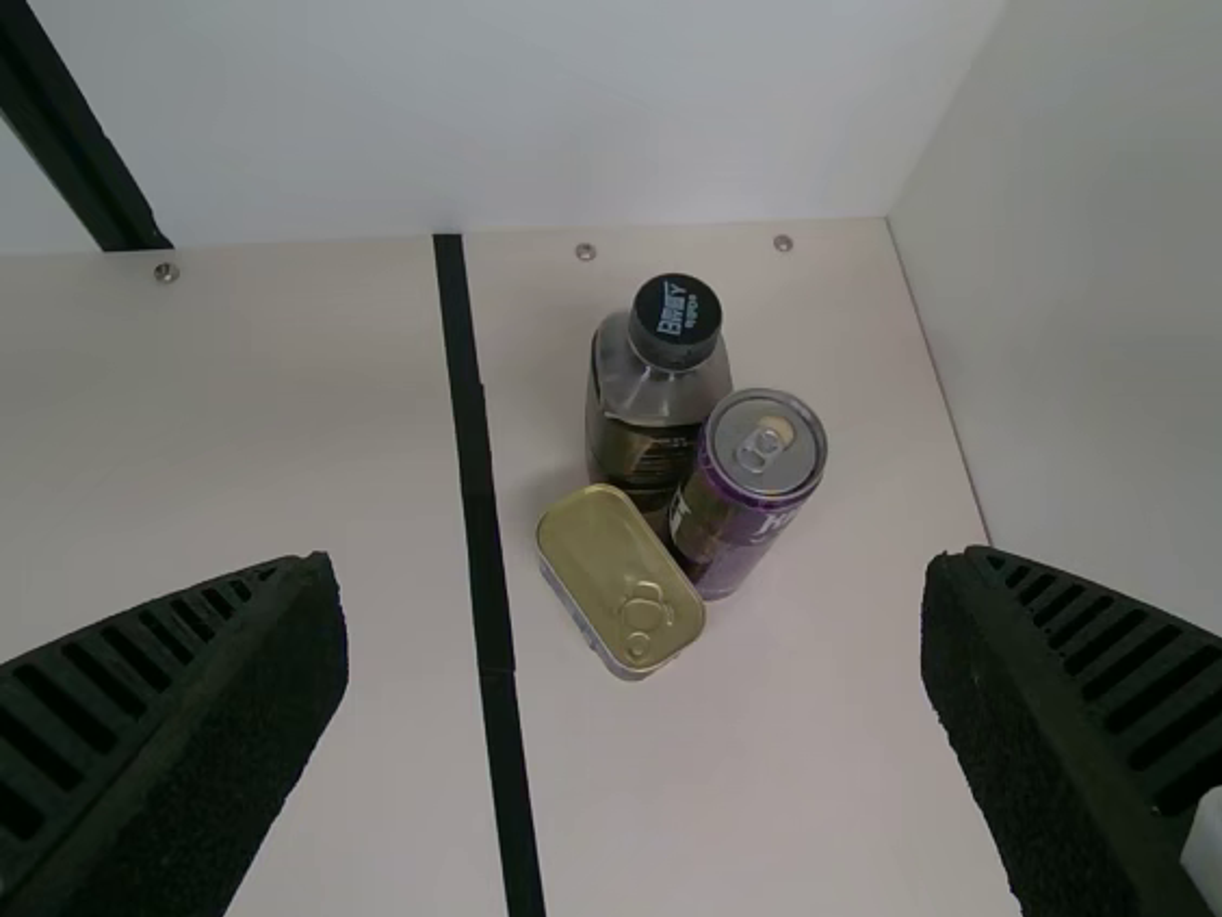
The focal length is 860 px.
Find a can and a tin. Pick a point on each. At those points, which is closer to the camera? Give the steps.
Can: at (744, 484), depth: about 36.1 cm
Tin: at (620, 584), depth: about 44.1 cm
Depths: 36.1 < 44.1
Closer: can
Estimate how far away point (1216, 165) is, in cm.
35.7
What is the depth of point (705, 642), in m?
0.486
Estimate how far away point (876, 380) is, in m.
0.575
